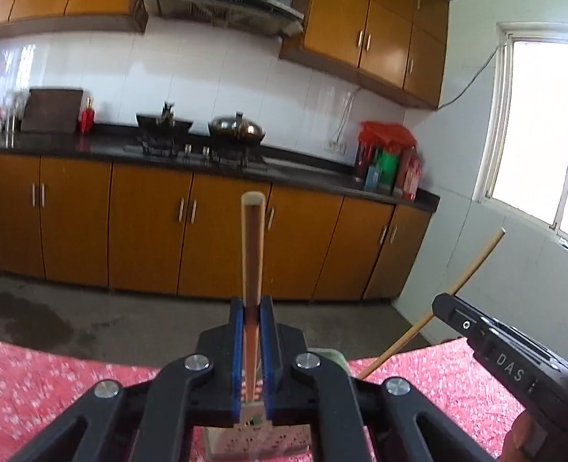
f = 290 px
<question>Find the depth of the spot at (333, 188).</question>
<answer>Roughly 148.7 centimetres.</answer>
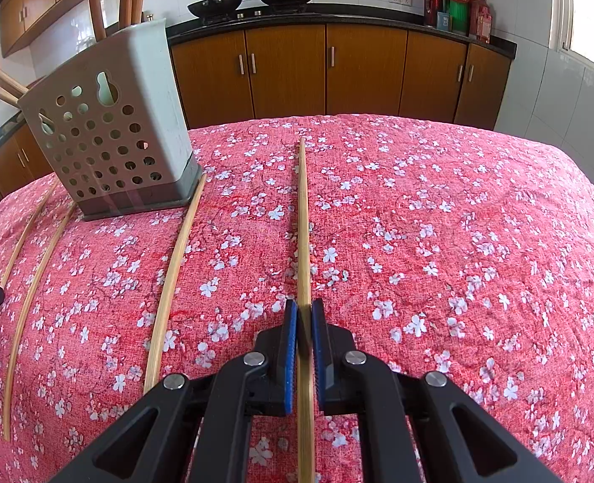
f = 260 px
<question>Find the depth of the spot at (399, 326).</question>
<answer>Roughly 11.8 centimetres.</answer>
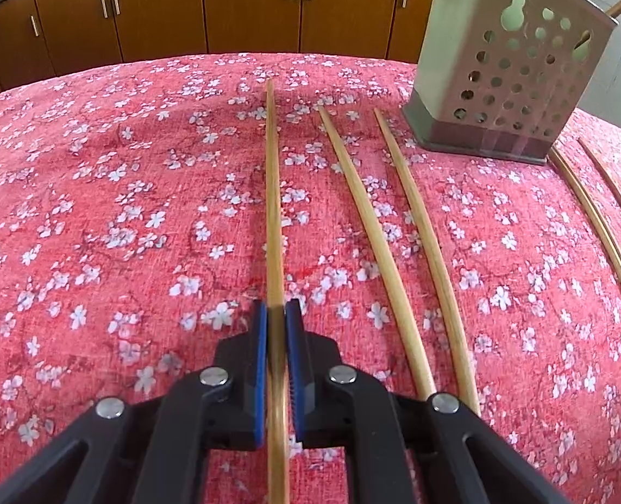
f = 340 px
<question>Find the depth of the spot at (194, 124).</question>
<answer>Roughly 19.3 centimetres.</answer>
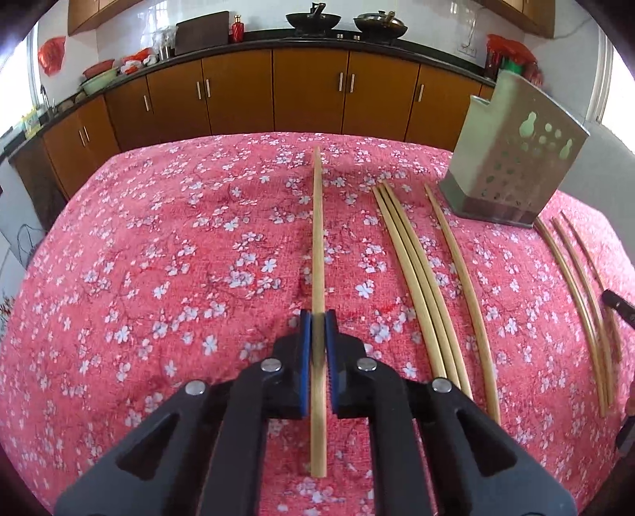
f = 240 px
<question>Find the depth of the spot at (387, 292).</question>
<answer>Roughly 13.9 centimetres.</answer>
